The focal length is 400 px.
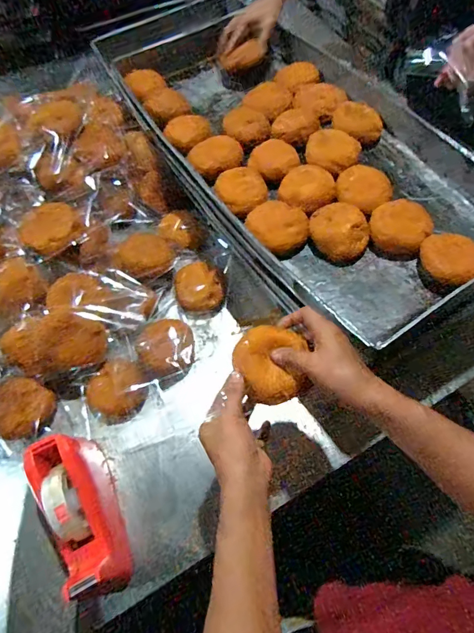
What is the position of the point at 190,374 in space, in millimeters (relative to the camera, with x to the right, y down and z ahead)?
(-77, 98, 683)

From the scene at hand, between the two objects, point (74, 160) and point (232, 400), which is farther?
point (74, 160)

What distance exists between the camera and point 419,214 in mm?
603

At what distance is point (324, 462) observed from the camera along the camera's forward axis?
61.0 centimetres

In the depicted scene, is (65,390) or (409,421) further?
(65,390)

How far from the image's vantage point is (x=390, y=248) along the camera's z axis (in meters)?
0.60

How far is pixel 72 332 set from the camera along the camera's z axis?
25.22 inches

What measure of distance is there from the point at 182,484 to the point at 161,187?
54.6cm

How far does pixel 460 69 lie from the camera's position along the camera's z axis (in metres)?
0.64

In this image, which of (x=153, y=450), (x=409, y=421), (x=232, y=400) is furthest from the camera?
(x=153, y=450)

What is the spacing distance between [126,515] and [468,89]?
856 millimetres

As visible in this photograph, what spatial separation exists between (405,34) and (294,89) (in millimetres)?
335

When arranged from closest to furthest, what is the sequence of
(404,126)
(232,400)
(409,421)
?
(409,421)
(232,400)
(404,126)

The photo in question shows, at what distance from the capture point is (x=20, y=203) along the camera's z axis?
2.366 feet

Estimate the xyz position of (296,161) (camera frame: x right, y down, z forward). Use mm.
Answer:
(104, -268, 686)

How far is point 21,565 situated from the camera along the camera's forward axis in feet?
1.92

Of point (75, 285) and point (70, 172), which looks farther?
point (70, 172)

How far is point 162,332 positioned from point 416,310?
0.40 meters

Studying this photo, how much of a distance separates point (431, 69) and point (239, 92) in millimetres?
378

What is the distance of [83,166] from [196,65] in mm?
377

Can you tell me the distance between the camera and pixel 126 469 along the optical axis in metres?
0.62

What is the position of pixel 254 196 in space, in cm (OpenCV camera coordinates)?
(3.0, -19.6, 65.2)

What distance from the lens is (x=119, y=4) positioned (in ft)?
4.00
